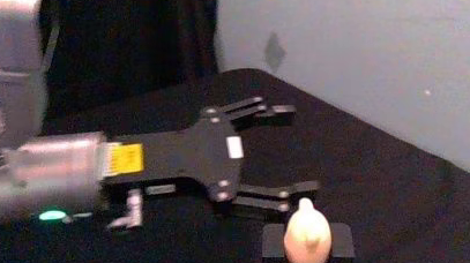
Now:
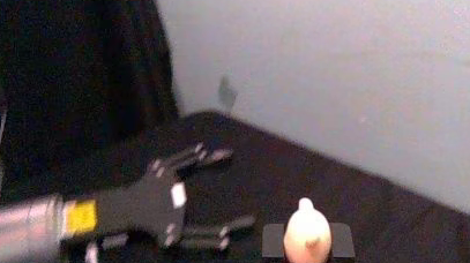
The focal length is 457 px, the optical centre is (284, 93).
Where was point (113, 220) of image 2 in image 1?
[161, 167]
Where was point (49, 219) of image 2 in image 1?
[91, 157]
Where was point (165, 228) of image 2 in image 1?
[218, 183]
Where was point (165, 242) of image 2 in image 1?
[217, 198]
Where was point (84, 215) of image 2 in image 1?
[130, 157]
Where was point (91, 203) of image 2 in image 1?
[138, 145]
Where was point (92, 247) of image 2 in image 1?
[136, 194]
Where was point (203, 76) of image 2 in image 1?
[251, 30]
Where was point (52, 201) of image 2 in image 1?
[96, 137]
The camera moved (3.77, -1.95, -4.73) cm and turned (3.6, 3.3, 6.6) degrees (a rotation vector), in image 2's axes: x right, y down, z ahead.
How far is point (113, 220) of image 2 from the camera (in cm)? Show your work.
In image 1: (161, 167)
Lens distortion: small
Without the rotation = (161, 167) rotated by (-3.6, -3.3, -6.6) degrees = (142, 214)
Disparity in x = 142 - 113 = 29 px
Pixels from centre = 142 - 284 = -142 px
Depth = (focal length * move right - pixels from centre * move ahead) / disparity = (457 * 3.77 - (-142) * (-4.73)) / 29 = (1722.89 - 671.66) / 29 = 1051.23 / 29 = 36.2 cm
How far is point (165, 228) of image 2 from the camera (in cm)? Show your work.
In image 1: (218, 183)
Lens distortion: small
Without the rotation = (218, 183) rotated by (-3.6, -3.3, -6.6) degrees = (202, 223)
Disparity in x = 202 - 165 = 37 px
Pixels from centre = 202 - 284 = -82 px
Depth = (focal length * move right - pixels from centre * move ahead) / disparity = (457 * 3.77 - (-82) * (-4.73)) / 37 = (1722.89 - 387.86) / 37 = 1335.03 / 37 = 36.1 cm
